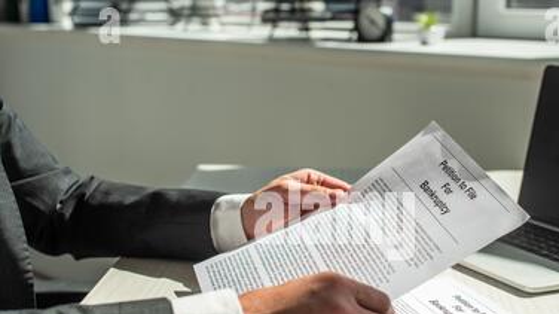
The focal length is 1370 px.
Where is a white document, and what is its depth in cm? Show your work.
Location: (382, 225)
Endpoints: (201, 284), (501, 189)
Size in the image = √((501 − 201)² + (284 − 189)²) = 315 px
Real size ≈ 25.9 cm
Depth = focal length × real size ÷ size in the image = 1370 × 25.9 ÷ 315 = 112.6 cm
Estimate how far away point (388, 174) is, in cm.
118.5
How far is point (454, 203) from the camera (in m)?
1.097
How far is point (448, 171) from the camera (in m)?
1.126
